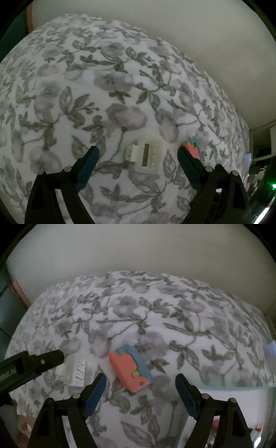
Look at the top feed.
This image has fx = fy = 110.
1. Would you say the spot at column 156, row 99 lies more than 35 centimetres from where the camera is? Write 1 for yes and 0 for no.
0
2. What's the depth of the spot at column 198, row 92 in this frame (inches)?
10.0 inches
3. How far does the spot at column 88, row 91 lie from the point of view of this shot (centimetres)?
16.8 centimetres
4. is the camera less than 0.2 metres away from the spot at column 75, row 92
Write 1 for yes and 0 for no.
1
